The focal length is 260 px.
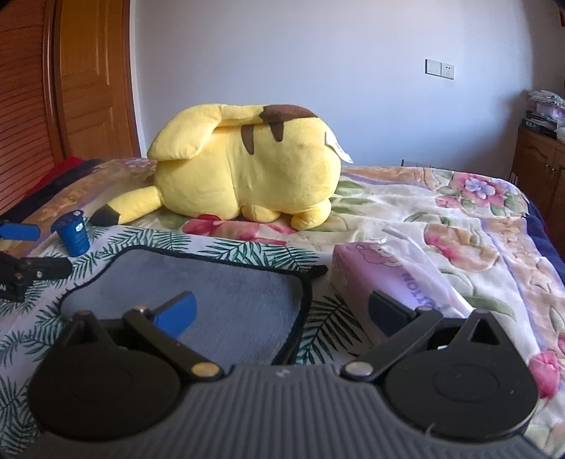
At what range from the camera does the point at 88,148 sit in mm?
1145

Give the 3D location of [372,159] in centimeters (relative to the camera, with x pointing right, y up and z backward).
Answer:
(47.2, 39.2, -132.1)

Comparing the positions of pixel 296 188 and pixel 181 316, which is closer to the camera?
pixel 181 316

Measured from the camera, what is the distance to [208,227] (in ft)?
1.483

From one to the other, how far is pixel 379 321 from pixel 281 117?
0.394 metres

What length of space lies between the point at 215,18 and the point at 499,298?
1.683 meters

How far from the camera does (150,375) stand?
5.0 centimetres

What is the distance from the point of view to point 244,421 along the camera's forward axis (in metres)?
0.040

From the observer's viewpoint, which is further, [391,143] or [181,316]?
[391,143]

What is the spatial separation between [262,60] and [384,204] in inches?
44.24

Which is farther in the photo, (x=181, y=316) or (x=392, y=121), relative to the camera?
(x=392, y=121)

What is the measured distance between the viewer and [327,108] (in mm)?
1242

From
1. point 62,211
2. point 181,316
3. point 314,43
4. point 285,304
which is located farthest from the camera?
point 314,43

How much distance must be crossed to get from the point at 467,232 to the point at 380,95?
3.284 feet

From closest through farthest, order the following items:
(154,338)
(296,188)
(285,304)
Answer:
(154,338)
(285,304)
(296,188)

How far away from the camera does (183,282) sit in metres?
0.297

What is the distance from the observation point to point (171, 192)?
17.76 inches

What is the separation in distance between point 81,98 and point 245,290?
1.532m

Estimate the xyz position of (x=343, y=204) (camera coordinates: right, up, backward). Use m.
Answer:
(0.117, 0.056, -0.519)

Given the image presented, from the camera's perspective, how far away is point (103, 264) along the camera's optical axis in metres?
0.330

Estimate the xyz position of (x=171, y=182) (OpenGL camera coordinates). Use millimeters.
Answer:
(-210, 92, -446)

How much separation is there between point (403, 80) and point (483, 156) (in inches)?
24.29

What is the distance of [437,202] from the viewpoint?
0.533 meters
